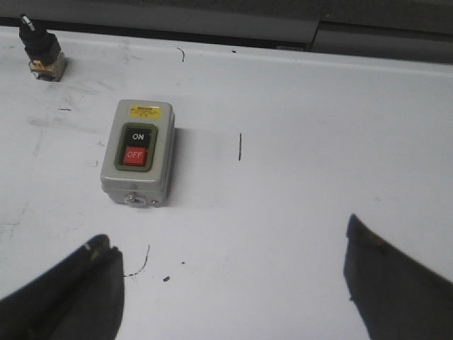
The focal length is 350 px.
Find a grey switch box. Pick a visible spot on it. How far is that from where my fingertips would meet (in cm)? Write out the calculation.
Where the fingertips would meet: at (233, 257), depth ≈ 11.7 cm
Grey switch box: at (136, 170), depth ≈ 31.1 cm
Ahead = object depth - fingertip depth = 31.1 - 11.7 = 19.4 cm
Right of the fingertips ≈ -8.2 cm
Down from the fingertips ≈ -2.4 cm
Total distance = √(ahead² + right² + down²) = √(19.4² + (-8.2)² + (-2.4)²) = 21.2 cm
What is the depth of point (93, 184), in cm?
36.0
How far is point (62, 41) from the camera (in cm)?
46.3
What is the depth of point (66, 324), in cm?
8.2
